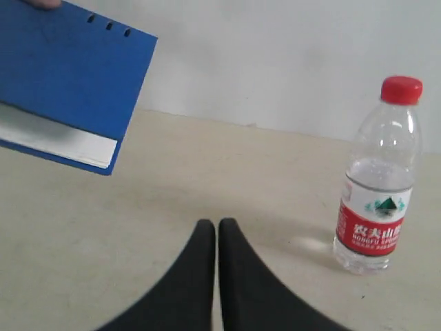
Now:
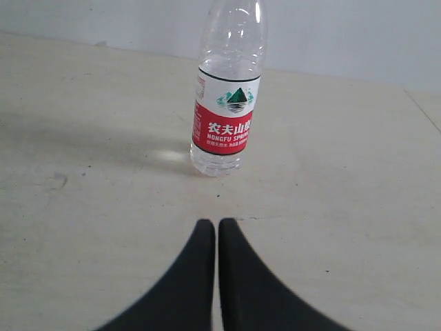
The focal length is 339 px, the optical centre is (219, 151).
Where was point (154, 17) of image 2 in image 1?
[301, 102]
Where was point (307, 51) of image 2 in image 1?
out of view
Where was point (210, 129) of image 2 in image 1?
[356, 230]
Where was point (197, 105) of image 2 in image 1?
[343, 205]
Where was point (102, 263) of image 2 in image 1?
out of view
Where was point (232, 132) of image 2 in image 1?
[380, 236]
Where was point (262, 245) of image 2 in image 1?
out of view
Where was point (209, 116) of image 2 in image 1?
[356, 218]
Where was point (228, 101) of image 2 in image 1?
[376, 208]
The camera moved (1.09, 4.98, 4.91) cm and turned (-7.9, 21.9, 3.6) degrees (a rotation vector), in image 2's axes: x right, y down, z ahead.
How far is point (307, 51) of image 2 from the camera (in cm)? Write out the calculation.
Match in image 1: out of view, so can't triangulate
Depth ≈ 63.8 cm
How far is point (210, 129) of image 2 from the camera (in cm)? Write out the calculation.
Match in image 1: (356, 230)
Lens distortion: small
Without the rotation = (356, 230) rotated by (7.9, -21.9, -3.6) degrees = (221, 173)
Shift in y = 173 − 129 = 44 px
Pixels from centre = 173 − 151 = 22 px
Depth = (focal length × move down − pixels from centre × move ahead) / shift = (339 × 4.98 − 22 × 4.91) / 44 = (1688.22 − 108.02) / 44 = 1580.2 / 44 = 35.9 cm
